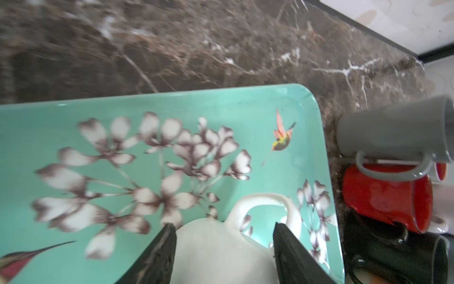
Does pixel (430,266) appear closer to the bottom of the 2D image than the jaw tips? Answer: Yes.
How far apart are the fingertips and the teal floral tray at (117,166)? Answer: 9.8 cm.
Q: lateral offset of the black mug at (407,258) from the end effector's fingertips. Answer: Right 24.1 cm.
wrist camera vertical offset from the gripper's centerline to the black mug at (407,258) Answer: Down 13.3 cm.
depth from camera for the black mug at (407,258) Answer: 20.8 cm.
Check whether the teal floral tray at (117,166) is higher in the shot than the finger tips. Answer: Yes.
